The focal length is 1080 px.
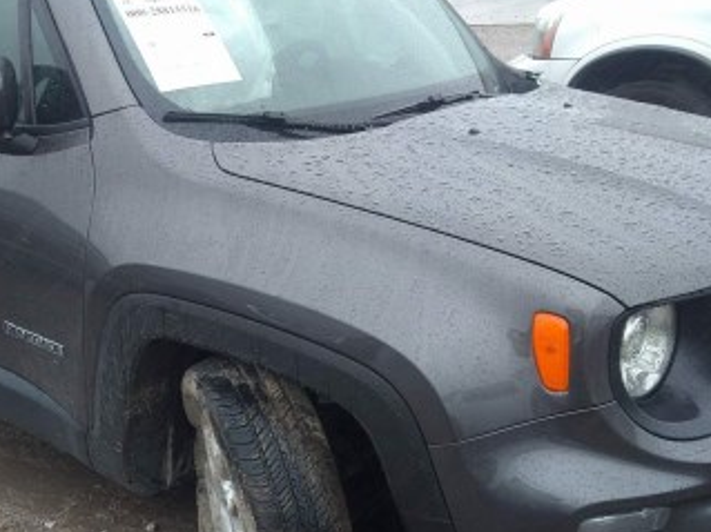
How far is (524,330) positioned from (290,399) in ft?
1.97

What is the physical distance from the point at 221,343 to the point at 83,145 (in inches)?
27.4

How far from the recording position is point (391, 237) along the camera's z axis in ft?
7.38

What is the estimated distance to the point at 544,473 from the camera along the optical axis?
83.0 inches

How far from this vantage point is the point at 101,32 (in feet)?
9.15

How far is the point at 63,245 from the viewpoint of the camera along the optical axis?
8.98 ft

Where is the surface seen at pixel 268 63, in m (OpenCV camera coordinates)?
(-0.24, -0.55, 2.98)

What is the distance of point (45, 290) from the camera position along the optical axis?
2.82 m

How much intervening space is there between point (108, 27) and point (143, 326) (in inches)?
31.9

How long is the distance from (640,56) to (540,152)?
3.42 metres

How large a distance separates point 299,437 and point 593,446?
0.66 m

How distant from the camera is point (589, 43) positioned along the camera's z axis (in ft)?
19.3

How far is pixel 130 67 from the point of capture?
2.77 metres

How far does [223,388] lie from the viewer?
8.13ft

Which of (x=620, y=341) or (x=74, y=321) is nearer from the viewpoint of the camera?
(x=620, y=341)

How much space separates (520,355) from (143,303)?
94 cm

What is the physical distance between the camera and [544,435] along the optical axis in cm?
211

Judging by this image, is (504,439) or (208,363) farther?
(208,363)

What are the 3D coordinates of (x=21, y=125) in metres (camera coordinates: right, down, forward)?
(-0.89, -0.37, 2.83)

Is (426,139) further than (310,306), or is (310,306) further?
(426,139)

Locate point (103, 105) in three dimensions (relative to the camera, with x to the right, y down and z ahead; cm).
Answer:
(-64, -41, 272)
